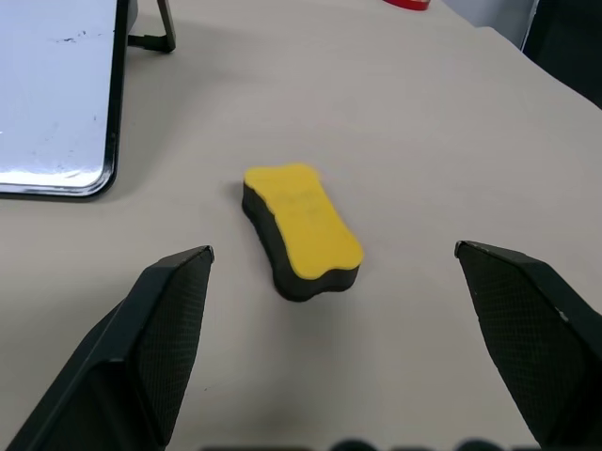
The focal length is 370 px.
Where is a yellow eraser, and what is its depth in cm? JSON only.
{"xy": [312, 249], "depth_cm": 15.0}
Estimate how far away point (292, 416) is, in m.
0.12
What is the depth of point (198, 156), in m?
0.20
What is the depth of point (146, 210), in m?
0.17
